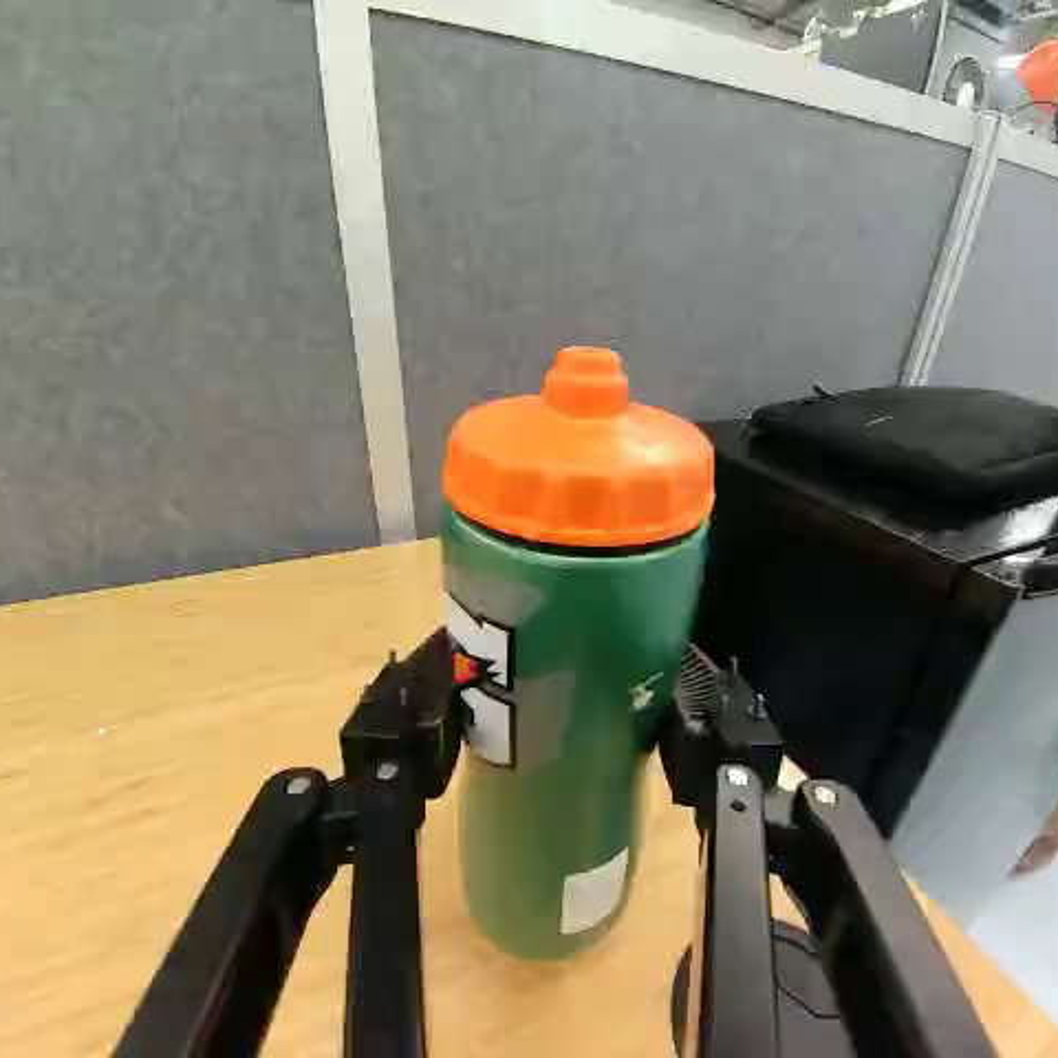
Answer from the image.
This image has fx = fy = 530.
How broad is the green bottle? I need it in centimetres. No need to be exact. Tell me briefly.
Roughly 6 cm.
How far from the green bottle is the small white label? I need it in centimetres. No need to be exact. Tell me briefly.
Straight line: 5 cm.
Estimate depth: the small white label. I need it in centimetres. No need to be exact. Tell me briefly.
Approximately 18 cm.
